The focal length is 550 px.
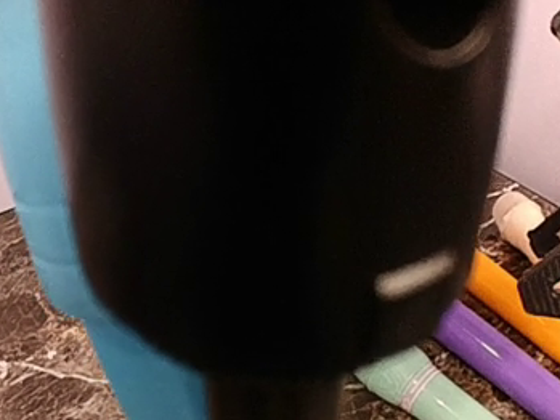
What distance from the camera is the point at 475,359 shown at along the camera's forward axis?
375 mm

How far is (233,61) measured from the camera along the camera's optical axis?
3.1cm

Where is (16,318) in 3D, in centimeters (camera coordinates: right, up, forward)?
(-22.1, -8.7, 41.9)

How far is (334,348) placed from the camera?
39 mm

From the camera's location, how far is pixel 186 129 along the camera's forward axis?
33mm

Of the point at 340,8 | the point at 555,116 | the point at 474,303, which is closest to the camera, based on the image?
the point at 340,8

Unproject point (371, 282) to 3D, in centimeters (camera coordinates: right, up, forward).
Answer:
(0.6, -0.5, 3.7)

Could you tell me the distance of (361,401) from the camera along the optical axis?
368 mm

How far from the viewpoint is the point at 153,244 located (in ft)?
0.121

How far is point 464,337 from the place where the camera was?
0.383m

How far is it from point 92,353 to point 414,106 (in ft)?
1.341

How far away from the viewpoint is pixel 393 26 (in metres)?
0.032

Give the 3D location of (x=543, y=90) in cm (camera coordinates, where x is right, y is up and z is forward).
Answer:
(33.5, 15.9, 64.2)

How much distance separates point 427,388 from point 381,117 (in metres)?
0.340

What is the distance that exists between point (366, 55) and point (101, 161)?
0.019 meters

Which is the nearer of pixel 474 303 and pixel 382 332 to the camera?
pixel 382 332

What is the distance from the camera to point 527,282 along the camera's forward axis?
209mm

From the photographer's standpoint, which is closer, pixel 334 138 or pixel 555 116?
pixel 334 138

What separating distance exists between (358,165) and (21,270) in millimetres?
503

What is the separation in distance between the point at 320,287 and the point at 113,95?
0.019 meters

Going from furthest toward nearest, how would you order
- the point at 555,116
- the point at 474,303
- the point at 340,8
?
1. the point at 555,116
2. the point at 474,303
3. the point at 340,8

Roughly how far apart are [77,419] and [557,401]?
1.103 feet
